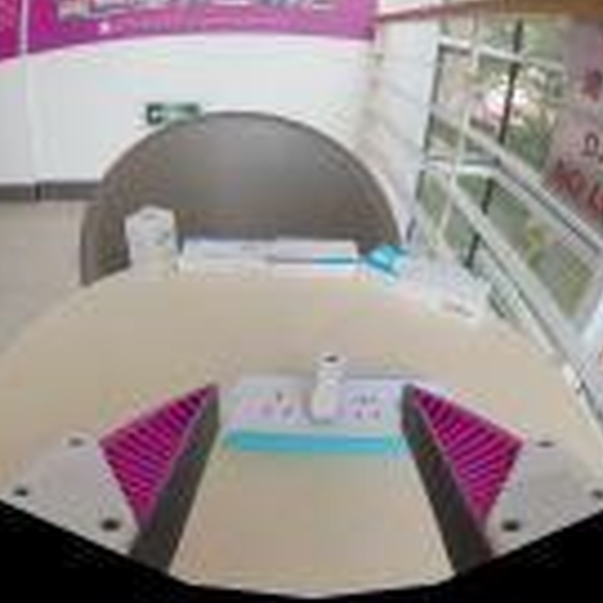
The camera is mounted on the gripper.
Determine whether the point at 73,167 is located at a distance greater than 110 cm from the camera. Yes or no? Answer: yes
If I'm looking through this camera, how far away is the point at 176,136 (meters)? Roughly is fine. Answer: ~0.97 m
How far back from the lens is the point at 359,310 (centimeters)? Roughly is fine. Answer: ~43 cm
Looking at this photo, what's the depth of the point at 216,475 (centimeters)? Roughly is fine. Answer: ~27 cm
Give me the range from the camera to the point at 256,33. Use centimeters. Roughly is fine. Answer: ~170 cm
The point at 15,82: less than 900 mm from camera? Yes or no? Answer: no
